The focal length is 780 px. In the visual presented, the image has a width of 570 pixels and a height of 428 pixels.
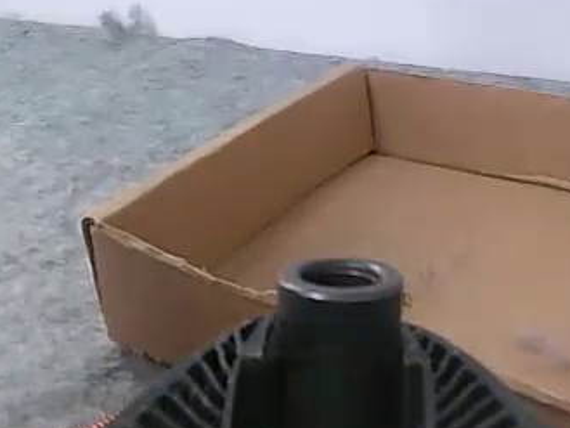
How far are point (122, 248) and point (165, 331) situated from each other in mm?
27

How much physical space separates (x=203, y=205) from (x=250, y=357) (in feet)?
0.510

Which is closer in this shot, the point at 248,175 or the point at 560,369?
the point at 560,369

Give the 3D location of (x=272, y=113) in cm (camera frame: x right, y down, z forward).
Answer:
(-0.5, -3.7, 29.3)

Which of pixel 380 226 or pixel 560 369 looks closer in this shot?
pixel 560 369

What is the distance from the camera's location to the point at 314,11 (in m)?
0.505

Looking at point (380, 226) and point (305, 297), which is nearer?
point (305, 297)

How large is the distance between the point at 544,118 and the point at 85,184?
197 millimetres

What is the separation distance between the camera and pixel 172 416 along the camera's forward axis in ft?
0.330

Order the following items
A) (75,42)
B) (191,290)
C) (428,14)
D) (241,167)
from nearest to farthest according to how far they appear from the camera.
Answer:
(191,290)
(241,167)
(428,14)
(75,42)

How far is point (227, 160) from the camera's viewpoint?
10.68 inches

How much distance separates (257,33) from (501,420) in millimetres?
468

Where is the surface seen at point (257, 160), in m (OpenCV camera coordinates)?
(-0.010, -0.020, 0.286)

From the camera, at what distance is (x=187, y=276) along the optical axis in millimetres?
205

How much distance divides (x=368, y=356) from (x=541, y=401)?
0.068 metres

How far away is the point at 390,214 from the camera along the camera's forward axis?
31.0 cm

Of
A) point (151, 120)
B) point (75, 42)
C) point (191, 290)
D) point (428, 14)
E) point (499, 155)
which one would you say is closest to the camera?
point (191, 290)

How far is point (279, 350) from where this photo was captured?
0.377 feet

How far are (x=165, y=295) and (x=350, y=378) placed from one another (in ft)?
0.370

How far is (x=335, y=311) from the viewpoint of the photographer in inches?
4.20

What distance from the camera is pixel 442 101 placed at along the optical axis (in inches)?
12.91

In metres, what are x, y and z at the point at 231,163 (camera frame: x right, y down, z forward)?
(-0.018, -0.017, 0.273)

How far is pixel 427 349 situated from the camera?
0.372 feet
